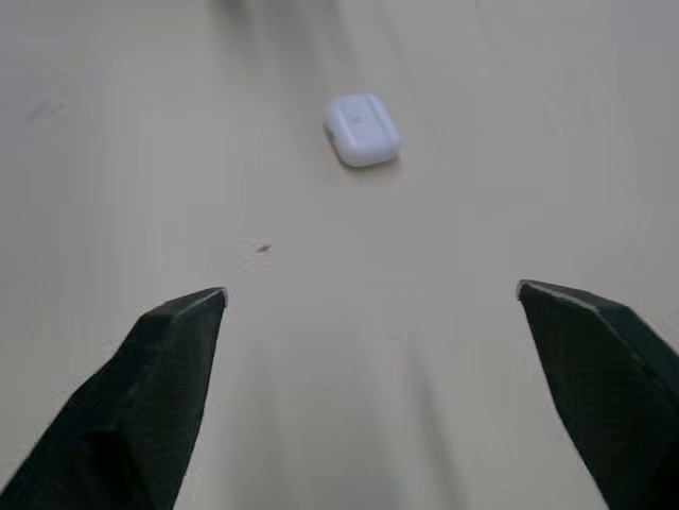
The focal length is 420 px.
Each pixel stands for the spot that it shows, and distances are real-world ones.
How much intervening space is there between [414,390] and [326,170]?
0.146m

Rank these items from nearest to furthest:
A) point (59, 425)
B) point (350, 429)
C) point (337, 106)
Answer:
point (59, 425)
point (350, 429)
point (337, 106)

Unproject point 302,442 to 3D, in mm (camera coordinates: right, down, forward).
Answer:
(-18, 88, 193)

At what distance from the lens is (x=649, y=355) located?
6.3 cm

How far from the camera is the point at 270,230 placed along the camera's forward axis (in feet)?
0.799

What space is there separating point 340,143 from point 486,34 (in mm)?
208

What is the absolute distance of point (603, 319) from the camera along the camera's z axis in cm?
7.0

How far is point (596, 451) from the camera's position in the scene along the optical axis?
73 mm

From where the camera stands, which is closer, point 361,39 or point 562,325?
point 562,325

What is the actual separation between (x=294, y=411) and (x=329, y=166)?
154 mm

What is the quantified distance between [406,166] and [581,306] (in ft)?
0.736

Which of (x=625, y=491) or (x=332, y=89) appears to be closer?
(x=625, y=491)

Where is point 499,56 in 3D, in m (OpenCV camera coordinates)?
(0.141, -0.177, 0.362)

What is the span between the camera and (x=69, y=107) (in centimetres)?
24.6

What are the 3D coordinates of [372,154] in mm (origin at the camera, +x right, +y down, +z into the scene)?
(21, -68, 275)

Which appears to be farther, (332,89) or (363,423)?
(332,89)

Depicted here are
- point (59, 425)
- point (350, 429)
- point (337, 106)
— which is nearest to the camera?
point (59, 425)

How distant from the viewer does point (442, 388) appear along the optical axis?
0.228 meters

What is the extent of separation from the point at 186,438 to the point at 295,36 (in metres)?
0.314

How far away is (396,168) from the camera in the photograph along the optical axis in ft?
0.937

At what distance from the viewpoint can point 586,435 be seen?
0.075m

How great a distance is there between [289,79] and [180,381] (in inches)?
10.59

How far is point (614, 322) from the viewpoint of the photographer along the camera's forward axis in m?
0.069
